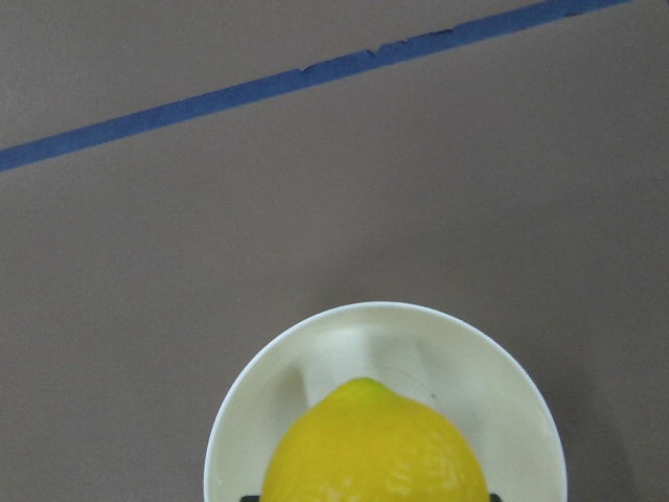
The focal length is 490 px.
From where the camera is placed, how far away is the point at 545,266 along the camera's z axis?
20.3cm

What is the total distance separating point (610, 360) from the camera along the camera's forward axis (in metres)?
0.199

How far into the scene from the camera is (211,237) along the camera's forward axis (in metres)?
0.214

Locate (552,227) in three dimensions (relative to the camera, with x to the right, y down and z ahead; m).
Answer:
(0.091, -0.011, 0.203)

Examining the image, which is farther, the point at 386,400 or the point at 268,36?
the point at 268,36

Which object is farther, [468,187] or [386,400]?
[468,187]

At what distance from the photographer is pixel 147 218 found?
0.216 m

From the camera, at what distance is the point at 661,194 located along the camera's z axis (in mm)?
201

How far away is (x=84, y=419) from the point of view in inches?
8.43

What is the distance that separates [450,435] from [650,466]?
9.5 centimetres

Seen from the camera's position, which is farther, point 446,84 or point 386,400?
point 446,84

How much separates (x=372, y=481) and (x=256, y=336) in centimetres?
9.1

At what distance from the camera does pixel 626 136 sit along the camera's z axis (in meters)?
0.203

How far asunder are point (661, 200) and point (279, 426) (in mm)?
183

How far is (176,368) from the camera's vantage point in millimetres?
212

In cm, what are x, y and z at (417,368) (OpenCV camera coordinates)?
(3.4, 4.7, 19.9)

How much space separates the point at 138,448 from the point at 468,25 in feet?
0.767

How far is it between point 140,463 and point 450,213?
0.567ft

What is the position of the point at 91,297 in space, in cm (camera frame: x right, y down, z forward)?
(-10.8, 2.0, 21.6)

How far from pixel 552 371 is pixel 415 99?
0.128m

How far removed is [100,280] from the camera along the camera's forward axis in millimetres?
216
